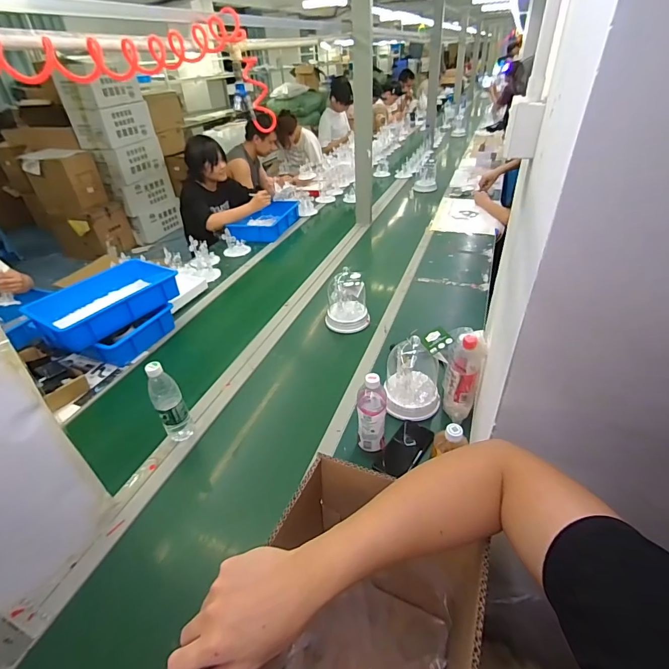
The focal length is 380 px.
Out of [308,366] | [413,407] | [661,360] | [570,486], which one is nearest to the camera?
[570,486]

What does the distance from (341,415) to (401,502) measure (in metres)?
0.644

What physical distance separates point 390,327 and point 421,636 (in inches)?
34.44

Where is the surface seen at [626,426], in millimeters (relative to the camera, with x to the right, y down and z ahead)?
(401, 127, 524)

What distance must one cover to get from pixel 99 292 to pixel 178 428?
0.759 m

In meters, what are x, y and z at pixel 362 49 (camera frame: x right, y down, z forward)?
(0.123, -1.253, 1.683)

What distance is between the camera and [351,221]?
2.596 metres

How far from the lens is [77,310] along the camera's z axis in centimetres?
132.2

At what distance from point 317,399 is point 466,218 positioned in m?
1.494

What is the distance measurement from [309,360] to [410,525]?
98.9 centimetres

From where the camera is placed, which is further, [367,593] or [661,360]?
[367,593]

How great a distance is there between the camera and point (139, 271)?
1.459 meters

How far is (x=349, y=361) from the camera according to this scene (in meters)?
1.334

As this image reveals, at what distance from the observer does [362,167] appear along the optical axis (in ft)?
6.265

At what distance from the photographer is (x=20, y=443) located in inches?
24.81

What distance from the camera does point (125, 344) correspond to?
1212mm

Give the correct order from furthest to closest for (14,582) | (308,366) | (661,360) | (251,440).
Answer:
(308,366) > (251,440) > (14,582) > (661,360)

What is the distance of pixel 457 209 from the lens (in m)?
2.175

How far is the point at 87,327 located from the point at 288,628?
113.1 centimetres

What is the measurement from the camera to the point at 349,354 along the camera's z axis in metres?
1.333

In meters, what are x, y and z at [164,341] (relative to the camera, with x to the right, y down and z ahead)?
(-0.591, 0.025, 1.329)

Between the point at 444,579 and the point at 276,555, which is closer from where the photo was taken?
the point at 276,555

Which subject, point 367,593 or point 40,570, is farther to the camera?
point 40,570
